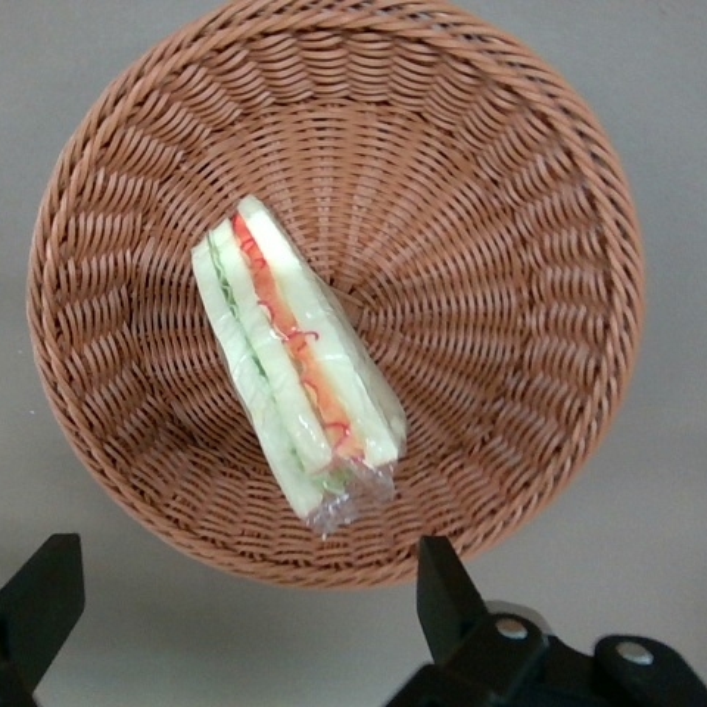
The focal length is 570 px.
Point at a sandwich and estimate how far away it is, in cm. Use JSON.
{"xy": [295, 361], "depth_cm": 23.1}
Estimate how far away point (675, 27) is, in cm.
28.0
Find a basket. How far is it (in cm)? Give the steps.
Position in the image: (483, 221)
Edge pixels: (28, 293), (641, 293)
Size in pixels = 641 - 28 = 613 px
Real size ~ 28.7 cm
Distance = focal length * real size / size in pixels = 570 * 28.7 / 613 = 26.7 cm
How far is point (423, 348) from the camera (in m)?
0.316
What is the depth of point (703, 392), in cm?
33.4
